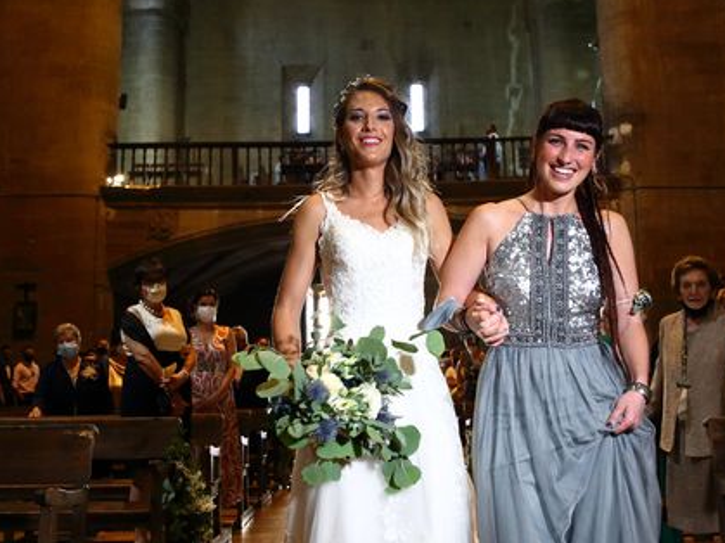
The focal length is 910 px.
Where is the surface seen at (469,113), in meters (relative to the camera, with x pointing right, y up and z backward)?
(2.74, 4.05, -23.46)

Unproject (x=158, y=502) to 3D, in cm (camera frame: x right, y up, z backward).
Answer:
(-105, -118, -463)

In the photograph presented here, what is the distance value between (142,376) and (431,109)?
1881 centimetres

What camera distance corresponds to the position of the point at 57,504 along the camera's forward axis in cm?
329

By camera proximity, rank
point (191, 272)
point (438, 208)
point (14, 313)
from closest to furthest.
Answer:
1. point (438, 208)
2. point (14, 313)
3. point (191, 272)

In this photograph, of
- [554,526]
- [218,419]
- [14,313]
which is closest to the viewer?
[554,526]

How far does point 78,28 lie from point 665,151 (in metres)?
10.2

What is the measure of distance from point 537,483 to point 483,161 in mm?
15712

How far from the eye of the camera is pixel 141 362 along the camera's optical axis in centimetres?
543

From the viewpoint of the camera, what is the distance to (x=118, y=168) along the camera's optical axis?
1640 centimetres

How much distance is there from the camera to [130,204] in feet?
50.4

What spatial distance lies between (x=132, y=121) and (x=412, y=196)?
2053 cm

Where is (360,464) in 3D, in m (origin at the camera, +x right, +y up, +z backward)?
(0.00, -0.50, -2.33)

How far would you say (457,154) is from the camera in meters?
18.1

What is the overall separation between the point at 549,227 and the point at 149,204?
1357 centimetres

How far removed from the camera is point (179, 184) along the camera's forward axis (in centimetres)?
1637

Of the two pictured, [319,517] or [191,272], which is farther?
[191,272]

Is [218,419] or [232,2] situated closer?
[218,419]

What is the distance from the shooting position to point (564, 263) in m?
2.36

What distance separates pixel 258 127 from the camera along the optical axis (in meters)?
23.4

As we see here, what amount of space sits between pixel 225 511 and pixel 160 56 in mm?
16407

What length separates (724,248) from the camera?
1520 cm

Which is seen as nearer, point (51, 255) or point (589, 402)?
point (589, 402)
